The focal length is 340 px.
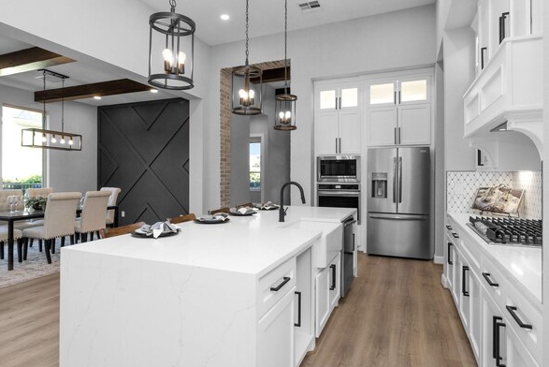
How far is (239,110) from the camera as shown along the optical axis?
315 cm

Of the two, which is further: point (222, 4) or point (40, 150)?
point (40, 150)

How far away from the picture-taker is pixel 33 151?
22.5 feet

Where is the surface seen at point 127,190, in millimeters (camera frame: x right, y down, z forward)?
(-3545, 170, 8084)

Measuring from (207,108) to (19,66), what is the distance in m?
2.76

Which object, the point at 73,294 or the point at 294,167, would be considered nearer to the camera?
the point at 73,294

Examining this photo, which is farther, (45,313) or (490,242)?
(45,313)

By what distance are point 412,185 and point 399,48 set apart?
2.00 metres

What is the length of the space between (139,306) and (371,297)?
2.51 metres

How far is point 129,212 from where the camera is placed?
8.11 meters

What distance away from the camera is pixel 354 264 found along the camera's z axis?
3.93 m

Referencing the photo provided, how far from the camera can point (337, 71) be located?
5.30m

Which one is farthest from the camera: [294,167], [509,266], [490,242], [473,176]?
[294,167]

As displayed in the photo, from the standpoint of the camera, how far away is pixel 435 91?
4.82 metres

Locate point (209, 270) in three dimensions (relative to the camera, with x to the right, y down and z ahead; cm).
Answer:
(-26, 35, 137)

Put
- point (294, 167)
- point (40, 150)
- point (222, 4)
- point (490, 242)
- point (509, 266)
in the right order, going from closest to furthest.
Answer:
point (509, 266)
point (490, 242)
point (222, 4)
point (294, 167)
point (40, 150)

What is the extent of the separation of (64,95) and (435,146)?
680 centimetres

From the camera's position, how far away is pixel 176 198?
7563 mm

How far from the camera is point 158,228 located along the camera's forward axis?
2.06 metres

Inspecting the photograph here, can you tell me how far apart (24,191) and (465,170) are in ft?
24.9

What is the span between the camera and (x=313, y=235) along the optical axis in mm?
2192

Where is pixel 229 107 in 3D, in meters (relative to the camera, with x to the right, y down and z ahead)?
(-0.84, -1.42, 6.27)

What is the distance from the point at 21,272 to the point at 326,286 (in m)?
3.80
